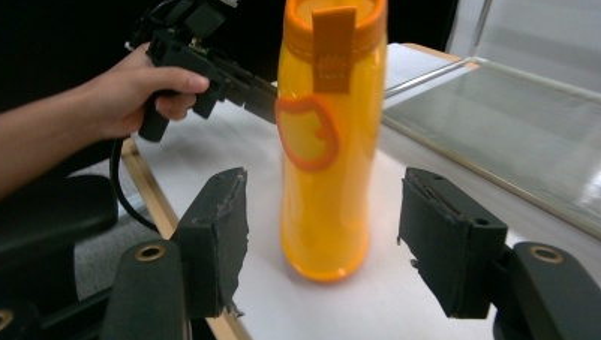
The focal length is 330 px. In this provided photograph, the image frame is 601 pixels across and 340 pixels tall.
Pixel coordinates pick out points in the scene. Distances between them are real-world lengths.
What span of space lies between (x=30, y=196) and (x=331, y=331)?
32.2 cm

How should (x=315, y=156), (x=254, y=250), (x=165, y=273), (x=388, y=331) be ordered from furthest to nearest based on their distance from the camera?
(x=254, y=250), (x=388, y=331), (x=315, y=156), (x=165, y=273)

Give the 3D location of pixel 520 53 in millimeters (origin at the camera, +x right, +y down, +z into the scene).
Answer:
(1069, -568, 1588)

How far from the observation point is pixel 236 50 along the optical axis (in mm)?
1138

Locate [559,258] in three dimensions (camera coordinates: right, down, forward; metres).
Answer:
(0.051, 0.017, 0.064)

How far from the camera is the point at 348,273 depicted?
0.247 meters

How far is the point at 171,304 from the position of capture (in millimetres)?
53

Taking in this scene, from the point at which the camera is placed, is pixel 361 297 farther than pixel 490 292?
Yes

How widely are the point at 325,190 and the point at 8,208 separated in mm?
324

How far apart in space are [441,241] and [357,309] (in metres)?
0.169

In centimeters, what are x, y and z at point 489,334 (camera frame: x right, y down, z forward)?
(12.4, 10.8, 21.3)

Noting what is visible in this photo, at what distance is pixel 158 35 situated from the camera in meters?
0.278

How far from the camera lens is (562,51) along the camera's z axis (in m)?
1.453

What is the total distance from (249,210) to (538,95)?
1.389ft

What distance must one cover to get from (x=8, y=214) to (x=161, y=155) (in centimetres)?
14.9

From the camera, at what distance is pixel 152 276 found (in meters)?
0.060

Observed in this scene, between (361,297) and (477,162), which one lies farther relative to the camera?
(477,162)

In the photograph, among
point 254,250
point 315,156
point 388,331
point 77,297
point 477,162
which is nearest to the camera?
point 315,156

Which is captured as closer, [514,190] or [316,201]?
[316,201]

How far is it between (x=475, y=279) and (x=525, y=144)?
36.2cm

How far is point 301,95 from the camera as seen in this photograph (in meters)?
0.146

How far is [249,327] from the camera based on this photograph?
22.1 centimetres

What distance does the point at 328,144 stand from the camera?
158mm
